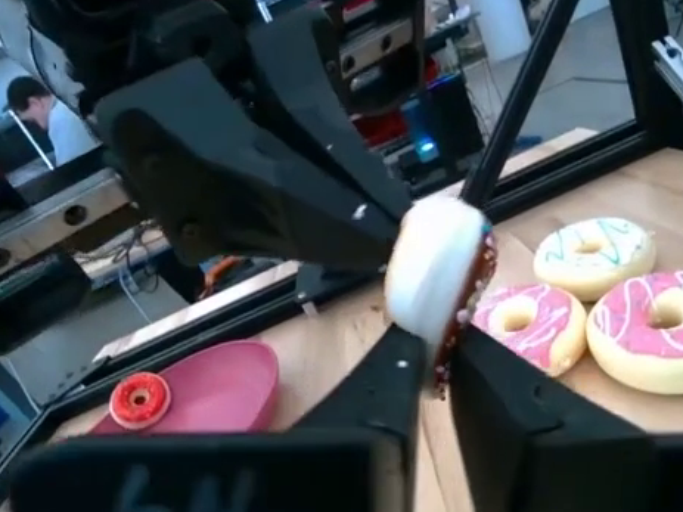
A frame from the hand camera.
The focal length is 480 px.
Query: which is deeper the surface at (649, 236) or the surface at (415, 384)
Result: the surface at (649, 236)
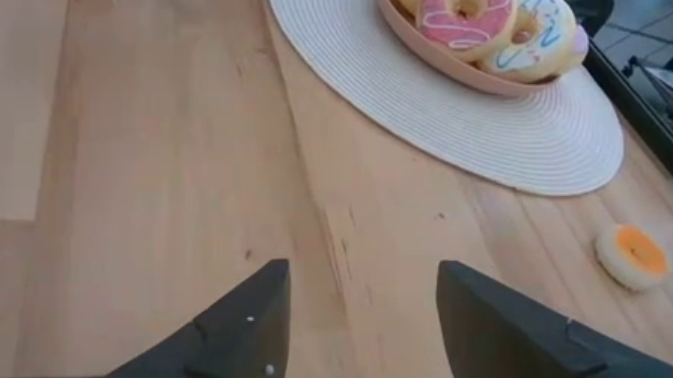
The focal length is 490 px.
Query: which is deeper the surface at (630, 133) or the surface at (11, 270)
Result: the surface at (630, 133)
